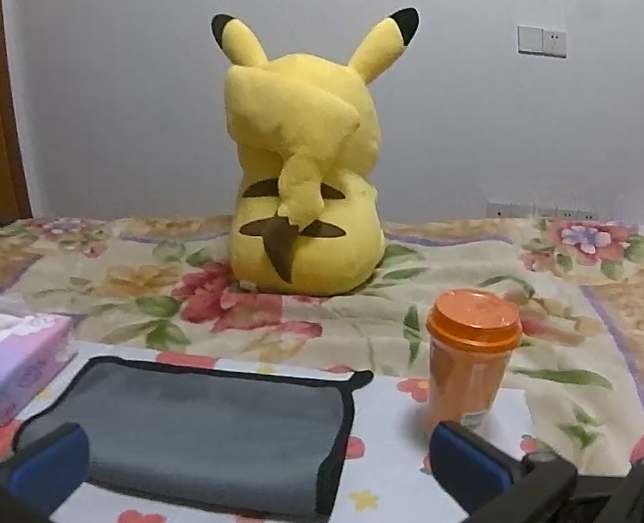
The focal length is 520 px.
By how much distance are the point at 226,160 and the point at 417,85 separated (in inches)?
27.70

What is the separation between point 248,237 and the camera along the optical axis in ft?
2.47

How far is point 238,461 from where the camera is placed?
0.41 metres

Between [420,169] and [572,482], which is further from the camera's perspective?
[420,169]

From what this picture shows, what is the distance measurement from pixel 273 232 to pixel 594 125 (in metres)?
1.37

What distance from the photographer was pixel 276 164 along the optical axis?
737 mm

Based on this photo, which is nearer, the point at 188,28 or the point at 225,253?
the point at 225,253

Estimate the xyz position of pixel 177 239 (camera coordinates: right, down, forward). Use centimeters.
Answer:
(-28.6, -4.7, 100.8)

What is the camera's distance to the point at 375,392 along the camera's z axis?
0.53 metres

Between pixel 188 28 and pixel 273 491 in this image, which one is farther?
pixel 188 28

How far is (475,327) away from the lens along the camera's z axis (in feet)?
1.28

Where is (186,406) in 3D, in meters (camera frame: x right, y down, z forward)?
(-0.133, 0.143, 0.486)

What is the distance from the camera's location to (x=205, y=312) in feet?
2.38

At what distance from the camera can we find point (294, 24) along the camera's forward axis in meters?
1.57

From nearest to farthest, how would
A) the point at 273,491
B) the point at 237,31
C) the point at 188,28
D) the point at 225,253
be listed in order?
the point at 273,491 < the point at 237,31 < the point at 225,253 < the point at 188,28

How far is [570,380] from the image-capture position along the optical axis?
55.4 cm

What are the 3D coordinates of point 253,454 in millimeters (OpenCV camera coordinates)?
(-57, 165, 417)

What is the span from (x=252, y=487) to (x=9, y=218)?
1884 mm

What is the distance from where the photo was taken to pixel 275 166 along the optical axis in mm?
742

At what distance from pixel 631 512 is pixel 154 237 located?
1.03 meters

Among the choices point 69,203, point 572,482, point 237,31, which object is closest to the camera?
point 572,482

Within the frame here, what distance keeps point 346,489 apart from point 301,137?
45.1 centimetres

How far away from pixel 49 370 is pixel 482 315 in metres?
0.46
